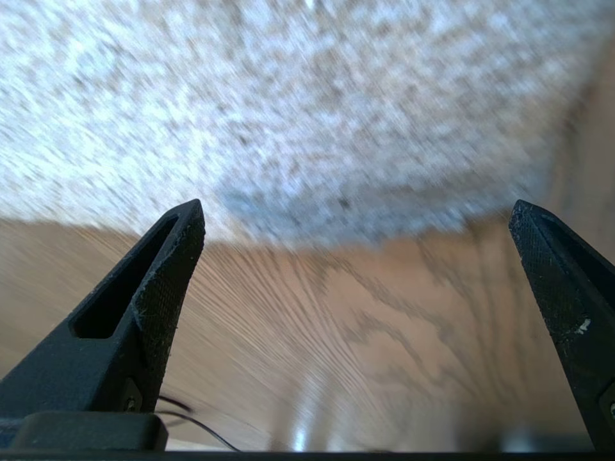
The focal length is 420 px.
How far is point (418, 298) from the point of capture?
23.4cm

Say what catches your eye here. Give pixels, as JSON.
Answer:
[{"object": "pale grey short-pile rug", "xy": [271, 109]}]

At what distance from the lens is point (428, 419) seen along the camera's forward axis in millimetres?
475

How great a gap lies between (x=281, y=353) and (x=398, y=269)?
19.2 centimetres

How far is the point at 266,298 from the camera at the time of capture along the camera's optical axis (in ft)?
0.899

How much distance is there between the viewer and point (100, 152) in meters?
0.159

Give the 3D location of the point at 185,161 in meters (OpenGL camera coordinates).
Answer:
(-0.044, 0.025, -0.154)

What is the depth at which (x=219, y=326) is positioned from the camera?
335 mm

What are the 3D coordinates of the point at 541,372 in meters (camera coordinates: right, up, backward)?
(0.171, -0.105, -0.294)

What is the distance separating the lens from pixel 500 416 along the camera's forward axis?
406 millimetres

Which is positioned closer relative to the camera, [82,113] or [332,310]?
[82,113]

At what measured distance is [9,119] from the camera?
154mm

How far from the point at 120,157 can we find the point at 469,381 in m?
0.314

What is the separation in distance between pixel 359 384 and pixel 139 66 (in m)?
0.361

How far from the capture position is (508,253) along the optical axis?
0.182m

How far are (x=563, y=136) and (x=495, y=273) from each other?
0.088 m

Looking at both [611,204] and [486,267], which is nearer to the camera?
[611,204]
